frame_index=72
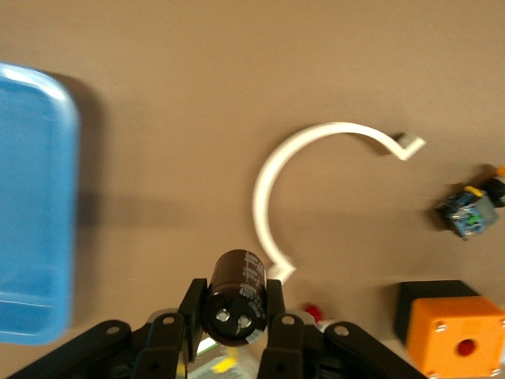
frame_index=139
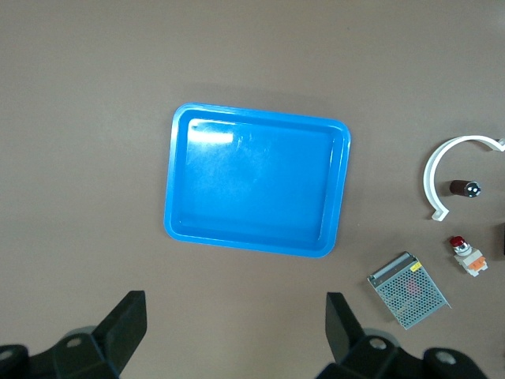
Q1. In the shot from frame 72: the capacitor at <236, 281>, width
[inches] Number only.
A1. 1.1

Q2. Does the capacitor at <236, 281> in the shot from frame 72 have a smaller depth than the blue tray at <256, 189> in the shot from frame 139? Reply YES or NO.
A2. YES

